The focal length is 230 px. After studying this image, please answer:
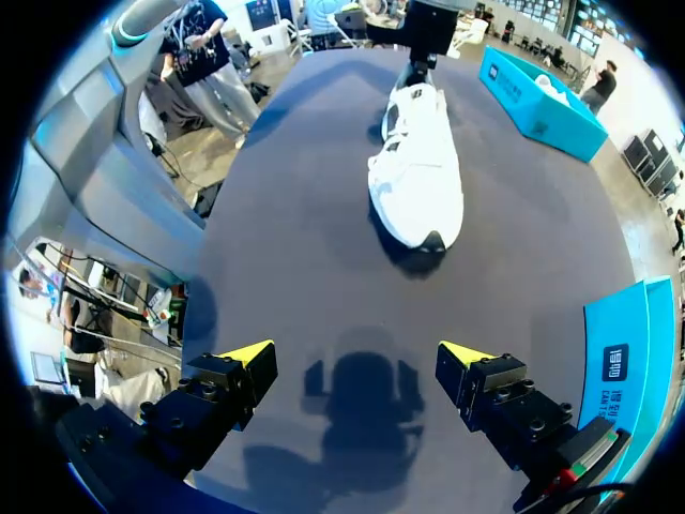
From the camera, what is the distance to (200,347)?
247mm

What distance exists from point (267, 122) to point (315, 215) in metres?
0.310

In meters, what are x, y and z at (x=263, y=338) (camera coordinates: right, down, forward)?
(-0.116, 0.093, 0.251)

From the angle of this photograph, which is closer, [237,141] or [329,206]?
[329,206]

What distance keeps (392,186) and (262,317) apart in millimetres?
219

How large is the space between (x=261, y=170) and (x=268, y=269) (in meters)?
0.192

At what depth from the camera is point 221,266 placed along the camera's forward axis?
28.9 cm

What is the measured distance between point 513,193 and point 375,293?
0.296m

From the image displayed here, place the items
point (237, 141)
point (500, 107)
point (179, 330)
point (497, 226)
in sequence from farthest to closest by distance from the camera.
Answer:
point (237, 141) > point (179, 330) > point (500, 107) > point (497, 226)

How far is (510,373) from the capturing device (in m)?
0.064

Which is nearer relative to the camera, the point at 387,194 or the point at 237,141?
the point at 387,194

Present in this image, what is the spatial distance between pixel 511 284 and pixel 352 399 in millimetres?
251

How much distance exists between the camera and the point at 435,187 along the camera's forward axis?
0.716ft

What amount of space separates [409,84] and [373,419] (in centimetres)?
45.3

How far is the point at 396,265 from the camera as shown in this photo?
27.5cm

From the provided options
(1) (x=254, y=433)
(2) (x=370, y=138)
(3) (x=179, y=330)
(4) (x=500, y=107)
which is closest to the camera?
(1) (x=254, y=433)

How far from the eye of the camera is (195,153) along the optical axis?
1598mm

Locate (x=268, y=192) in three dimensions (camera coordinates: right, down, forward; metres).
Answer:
(-0.144, -0.115, 0.330)

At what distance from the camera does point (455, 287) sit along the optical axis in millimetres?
260

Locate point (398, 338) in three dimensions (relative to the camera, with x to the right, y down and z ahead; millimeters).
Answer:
(47, 86, 244)

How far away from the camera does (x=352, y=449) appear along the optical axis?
7.79 inches

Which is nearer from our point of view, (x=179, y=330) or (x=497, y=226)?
(x=497, y=226)

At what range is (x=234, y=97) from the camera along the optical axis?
1.104 m
